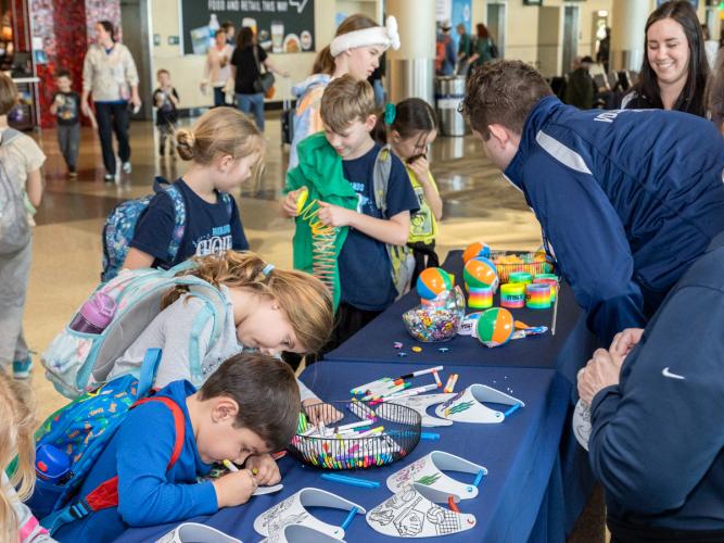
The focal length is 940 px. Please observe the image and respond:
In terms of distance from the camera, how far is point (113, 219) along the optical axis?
3.03m

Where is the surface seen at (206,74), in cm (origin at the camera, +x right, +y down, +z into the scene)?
(-234, -297, 1424)

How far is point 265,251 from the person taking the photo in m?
7.08

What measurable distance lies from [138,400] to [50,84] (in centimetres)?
1662

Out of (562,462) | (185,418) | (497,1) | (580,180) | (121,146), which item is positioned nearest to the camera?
(185,418)

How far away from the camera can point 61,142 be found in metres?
10.9

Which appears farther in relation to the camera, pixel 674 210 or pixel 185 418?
pixel 674 210

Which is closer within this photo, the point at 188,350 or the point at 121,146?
the point at 188,350

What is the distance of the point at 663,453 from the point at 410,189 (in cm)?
230

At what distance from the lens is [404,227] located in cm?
352

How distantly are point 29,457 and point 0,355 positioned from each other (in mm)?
3122

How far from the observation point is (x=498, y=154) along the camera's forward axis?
2560 millimetres

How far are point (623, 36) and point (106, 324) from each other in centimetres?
1793

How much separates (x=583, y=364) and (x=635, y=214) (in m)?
0.93

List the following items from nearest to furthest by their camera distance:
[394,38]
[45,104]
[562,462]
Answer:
1. [562,462]
2. [394,38]
3. [45,104]

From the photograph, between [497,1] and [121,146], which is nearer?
[121,146]

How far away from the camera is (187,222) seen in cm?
300

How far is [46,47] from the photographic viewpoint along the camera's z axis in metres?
17.2

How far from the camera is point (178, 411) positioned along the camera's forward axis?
1.87m

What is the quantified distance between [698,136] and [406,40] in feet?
30.0

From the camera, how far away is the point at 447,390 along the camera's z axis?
95.4 inches

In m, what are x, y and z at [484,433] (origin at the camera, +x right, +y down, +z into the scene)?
(0.28, 0.37, 2.13)

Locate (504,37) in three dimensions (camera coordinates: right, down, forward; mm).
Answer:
(3746, -6163, 24837)
